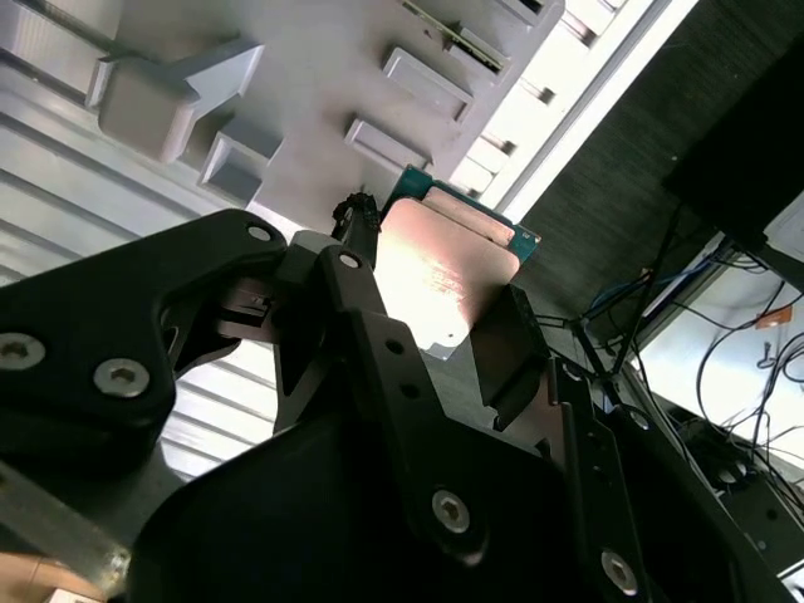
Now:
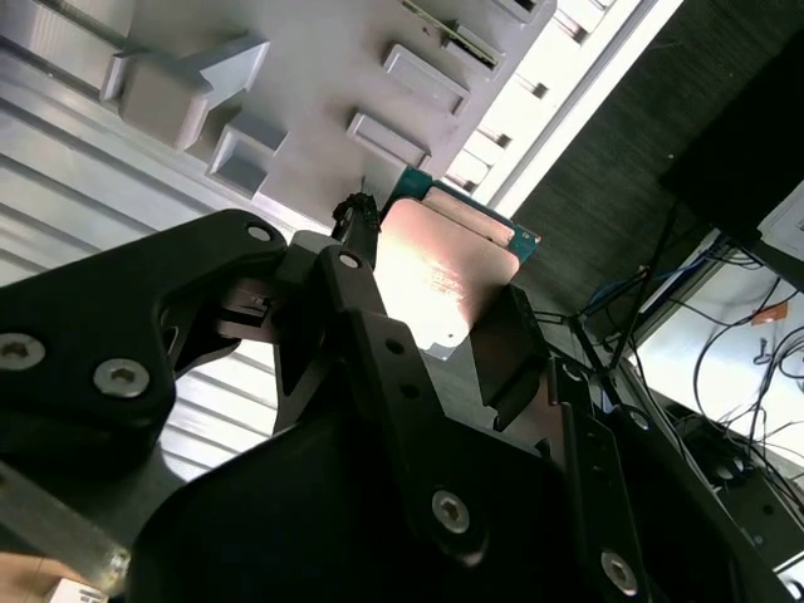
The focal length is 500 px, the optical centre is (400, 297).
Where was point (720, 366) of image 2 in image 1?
[723, 369]
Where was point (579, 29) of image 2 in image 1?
[588, 32]
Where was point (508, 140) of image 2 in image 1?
[513, 146]
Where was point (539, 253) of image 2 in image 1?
[540, 255]
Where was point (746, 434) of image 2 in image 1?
[750, 438]
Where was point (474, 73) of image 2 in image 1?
[478, 78]
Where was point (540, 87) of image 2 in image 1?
[547, 92]
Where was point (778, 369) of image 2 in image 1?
[782, 373]
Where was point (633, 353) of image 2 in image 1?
[636, 357]
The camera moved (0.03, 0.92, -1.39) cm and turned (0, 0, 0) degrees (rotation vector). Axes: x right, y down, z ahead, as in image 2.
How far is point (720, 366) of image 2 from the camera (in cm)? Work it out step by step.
In image 1: (723, 369)
Lens distortion: small
Without the rotation = (723, 369) rotated by (0, 0, 0) degrees = (723, 369)
Shift in x = 723 - 720 = 3 px, too small to triangulate
Depth ≈ 139.0 cm
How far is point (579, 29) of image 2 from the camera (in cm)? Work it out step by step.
In image 1: (588, 32)
Lens distortion: small
Without the rotation = (588, 32) rotated by (0, 0, 0) degrees = (588, 32)
Shift in x = 588 - 579 = 9 px, too small to triangulate
Depth ≈ 31.3 cm
